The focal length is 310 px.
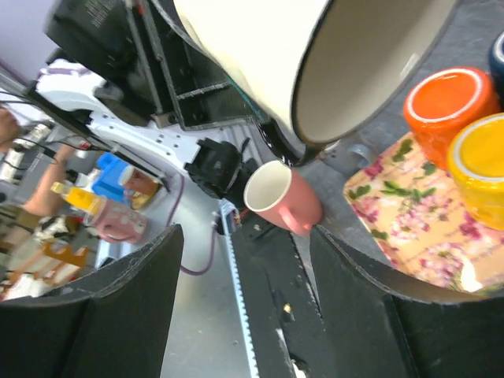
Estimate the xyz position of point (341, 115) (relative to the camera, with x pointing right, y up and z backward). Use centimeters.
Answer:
(3.8, 3.1, -13.0)

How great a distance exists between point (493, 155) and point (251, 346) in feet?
1.21

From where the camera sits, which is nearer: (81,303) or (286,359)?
(81,303)

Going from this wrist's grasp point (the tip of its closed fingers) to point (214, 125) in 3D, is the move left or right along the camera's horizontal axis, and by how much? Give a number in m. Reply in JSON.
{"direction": "left", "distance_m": 0.022}

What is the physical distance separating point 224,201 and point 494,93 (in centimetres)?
48.6

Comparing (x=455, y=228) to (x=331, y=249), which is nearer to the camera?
(x=331, y=249)

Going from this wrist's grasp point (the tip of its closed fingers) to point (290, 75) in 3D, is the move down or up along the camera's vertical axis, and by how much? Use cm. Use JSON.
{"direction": "up", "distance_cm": 5.4}

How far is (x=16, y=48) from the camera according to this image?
633 mm

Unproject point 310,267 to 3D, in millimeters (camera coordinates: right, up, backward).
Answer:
(85, -112, -439)

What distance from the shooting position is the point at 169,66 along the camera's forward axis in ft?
0.64

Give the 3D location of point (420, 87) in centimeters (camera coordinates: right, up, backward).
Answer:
(19.4, 11.7, -34.7)

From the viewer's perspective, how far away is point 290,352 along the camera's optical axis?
1.287 ft

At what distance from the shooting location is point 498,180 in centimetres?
25.1

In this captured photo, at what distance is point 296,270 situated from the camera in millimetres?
452

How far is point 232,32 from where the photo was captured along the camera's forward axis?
4.11 inches

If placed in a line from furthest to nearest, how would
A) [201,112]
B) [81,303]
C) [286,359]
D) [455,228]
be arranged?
[286,359] → [455,228] → [201,112] → [81,303]

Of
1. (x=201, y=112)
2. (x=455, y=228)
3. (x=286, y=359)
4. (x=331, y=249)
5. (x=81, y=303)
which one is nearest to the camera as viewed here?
(x=81, y=303)

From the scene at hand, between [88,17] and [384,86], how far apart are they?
22.9 cm

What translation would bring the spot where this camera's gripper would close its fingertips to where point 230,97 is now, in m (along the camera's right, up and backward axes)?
(-0.010, 0.075, -0.030)

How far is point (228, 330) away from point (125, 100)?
14.42 inches

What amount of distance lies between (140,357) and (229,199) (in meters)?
0.47

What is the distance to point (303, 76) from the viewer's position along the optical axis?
90mm

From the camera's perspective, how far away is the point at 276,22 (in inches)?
3.40

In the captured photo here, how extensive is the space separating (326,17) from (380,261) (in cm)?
35.6

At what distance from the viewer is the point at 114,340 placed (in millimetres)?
73

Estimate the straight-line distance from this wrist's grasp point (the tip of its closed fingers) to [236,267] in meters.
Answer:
0.40

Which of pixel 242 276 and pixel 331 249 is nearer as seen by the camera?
pixel 331 249
